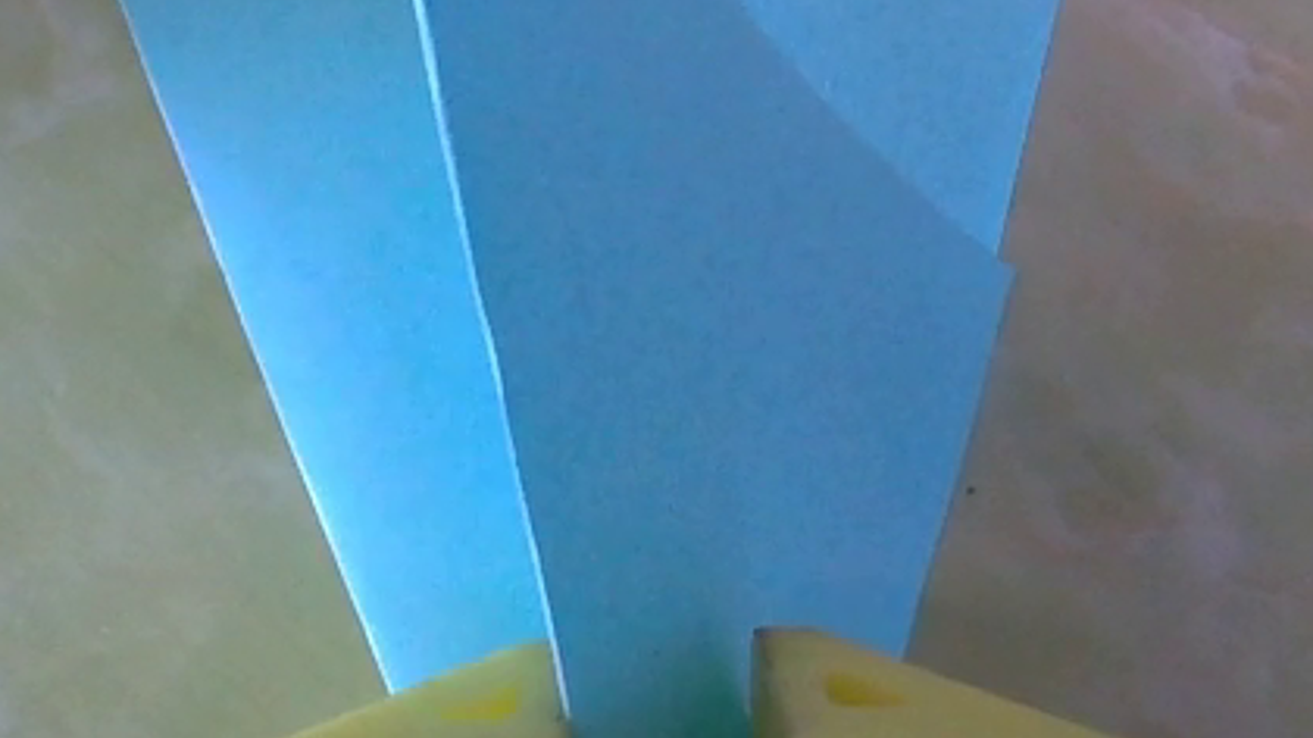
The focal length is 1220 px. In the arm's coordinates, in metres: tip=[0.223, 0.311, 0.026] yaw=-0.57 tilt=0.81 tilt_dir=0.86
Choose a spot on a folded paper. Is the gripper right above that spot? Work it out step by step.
Folded paper: at (704, 89)
Where the gripper would land: (672, 691)
Offset right in the picture ≈ 0.003 m
Offset up in the picture ≈ 0.048 m
Picture right, in the arm's axes = (cos(yaw), sin(yaw)) = (cos(-0.57), sin(-0.57)) = (0.842, -0.540)
Picture up, in the arm's axes = (-sin(yaw), cos(yaw)) = (0.540, 0.842)
Move = offset right · picture right + offset up · picture up = 0.003 · (0.842, -0.540) + 0.048 · (0.540, 0.842) = (0.028, 0.039) m
Goal = tip + move = (0.223, 0.311) + (0.028, 0.039) = (0.251, 0.350) m
Length of the move = √(0.028² + 0.039²) = 0.048 m
Lined up (within 0.02 m)? 0.048 ≥ 0.02, so no
